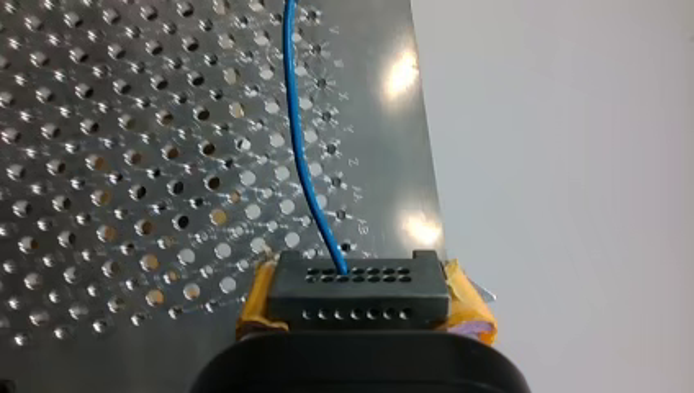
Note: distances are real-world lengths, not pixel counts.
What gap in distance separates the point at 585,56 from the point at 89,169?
319 millimetres

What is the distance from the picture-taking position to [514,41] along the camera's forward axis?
0.324m

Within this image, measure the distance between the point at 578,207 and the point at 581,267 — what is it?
42mm

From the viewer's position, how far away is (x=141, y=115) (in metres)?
0.277

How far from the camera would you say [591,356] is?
1.125 feet

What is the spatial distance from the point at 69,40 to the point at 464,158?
0.790 ft

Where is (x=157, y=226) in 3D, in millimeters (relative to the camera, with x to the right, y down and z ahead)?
(-107, 9, 277)

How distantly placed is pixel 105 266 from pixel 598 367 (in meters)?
0.325

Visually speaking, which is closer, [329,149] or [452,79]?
[329,149]

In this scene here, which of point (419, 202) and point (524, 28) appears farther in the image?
point (524, 28)

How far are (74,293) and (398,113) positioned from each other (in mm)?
210

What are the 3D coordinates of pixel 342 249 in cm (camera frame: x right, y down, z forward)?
(-0.4, 2.4, 29.7)

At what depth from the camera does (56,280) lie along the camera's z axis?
0.881 feet

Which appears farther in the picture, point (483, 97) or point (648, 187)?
point (648, 187)

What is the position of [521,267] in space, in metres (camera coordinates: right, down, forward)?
(0.115, 0.038, 0.329)

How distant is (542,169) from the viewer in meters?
0.331

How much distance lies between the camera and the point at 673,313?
35.4 cm

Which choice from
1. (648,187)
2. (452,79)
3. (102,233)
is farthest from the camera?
(648,187)

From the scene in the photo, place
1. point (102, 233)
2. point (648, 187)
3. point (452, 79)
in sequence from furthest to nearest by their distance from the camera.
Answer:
point (648, 187) > point (452, 79) > point (102, 233)

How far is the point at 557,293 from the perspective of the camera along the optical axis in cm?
33.5

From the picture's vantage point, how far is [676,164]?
0.348 metres

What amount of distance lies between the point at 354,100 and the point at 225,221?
10.4cm

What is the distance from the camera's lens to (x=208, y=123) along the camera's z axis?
0.282 m
